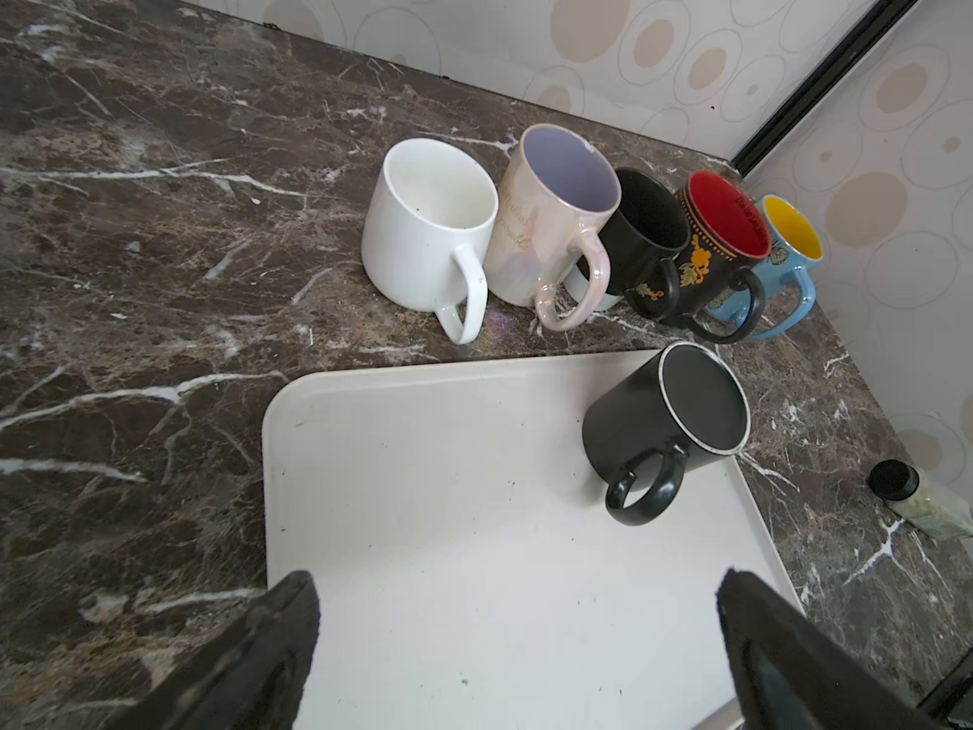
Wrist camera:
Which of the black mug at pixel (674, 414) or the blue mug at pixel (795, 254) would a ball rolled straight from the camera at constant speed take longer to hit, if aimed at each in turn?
The blue mug.
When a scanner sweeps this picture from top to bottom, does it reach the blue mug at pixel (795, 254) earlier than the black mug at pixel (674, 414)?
Yes.
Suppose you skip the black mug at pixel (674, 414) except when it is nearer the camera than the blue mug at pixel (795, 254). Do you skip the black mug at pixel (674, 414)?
No.
